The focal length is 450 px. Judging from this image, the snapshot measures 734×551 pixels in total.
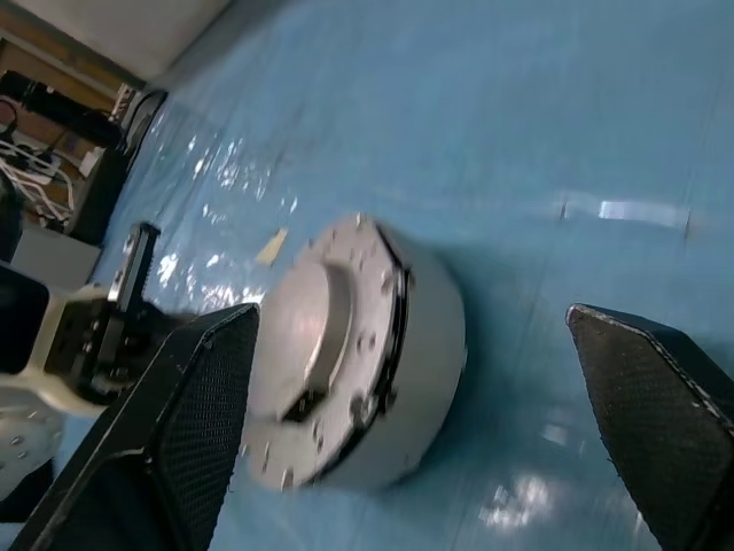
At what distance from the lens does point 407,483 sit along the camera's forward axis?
144mm

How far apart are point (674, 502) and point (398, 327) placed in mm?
67

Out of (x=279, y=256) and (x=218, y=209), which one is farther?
(x=218, y=209)

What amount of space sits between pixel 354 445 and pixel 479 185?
4.18 inches

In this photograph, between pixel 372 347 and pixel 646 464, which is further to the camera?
pixel 372 347

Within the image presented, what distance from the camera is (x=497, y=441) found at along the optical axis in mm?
126

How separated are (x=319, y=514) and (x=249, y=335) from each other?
0.108 metres

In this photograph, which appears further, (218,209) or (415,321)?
(218,209)

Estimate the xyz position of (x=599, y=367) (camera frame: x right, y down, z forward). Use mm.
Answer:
(47, 18, 89)

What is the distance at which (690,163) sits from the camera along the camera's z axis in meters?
0.118

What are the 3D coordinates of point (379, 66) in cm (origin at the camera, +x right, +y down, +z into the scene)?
(1.0, -12.2, 26.0)

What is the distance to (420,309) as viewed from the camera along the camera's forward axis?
0.124 meters

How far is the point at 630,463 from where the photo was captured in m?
0.080

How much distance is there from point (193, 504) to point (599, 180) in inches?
5.26

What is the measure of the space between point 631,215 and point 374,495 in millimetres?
119

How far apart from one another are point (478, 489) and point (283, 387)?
6.2 cm

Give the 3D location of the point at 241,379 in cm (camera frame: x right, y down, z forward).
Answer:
(-2.4, 2.0, 8.9)

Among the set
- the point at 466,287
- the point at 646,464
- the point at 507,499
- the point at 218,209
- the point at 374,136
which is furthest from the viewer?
the point at 218,209

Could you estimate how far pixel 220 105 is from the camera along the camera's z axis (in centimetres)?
50.3

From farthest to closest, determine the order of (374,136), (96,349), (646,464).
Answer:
(374,136)
(96,349)
(646,464)

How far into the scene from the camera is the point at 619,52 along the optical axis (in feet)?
0.482

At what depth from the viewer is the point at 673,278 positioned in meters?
0.110

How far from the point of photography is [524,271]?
0.140 metres
